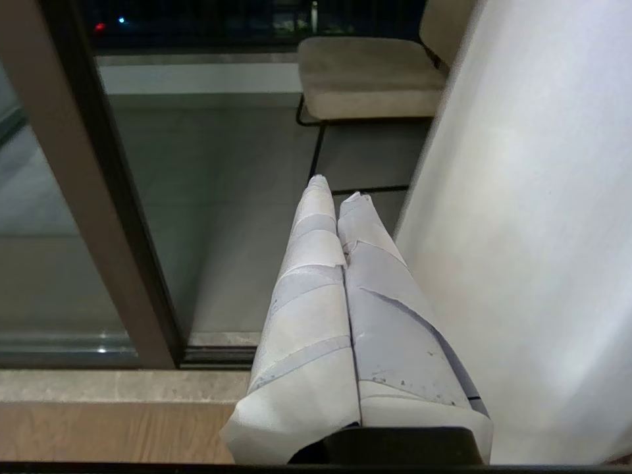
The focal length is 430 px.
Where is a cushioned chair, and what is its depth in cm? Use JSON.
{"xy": [367, 79], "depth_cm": 150.7}
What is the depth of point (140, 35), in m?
2.129
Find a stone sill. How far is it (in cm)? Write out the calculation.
Pixel: (41, 385)
Opposite edges: (62, 370), (62, 403)
Apparent size = 403 - 370 = 33 px
True size ~ 8.2 cm
Distance = focal length * true size / apparent size = 430 * 8.2 / 33 = 106.8 cm
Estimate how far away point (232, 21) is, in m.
2.095
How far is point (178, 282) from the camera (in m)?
1.361
